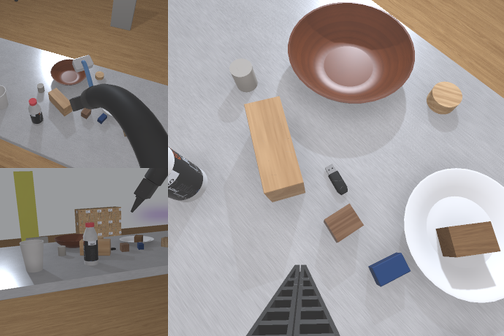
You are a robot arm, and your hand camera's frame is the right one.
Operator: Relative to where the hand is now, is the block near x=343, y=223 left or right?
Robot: I'm going with right.
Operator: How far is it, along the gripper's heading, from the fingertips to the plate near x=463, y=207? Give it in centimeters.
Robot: Looks like 16.7 cm.
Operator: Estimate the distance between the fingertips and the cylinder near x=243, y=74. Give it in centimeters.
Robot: About 29.4 cm.
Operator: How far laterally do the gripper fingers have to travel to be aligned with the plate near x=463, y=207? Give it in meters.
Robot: Close to 0.209 m right.
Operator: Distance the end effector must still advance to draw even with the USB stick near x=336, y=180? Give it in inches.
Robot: Around 7.2 in forward.
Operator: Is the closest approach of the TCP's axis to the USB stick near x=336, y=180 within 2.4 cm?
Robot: no
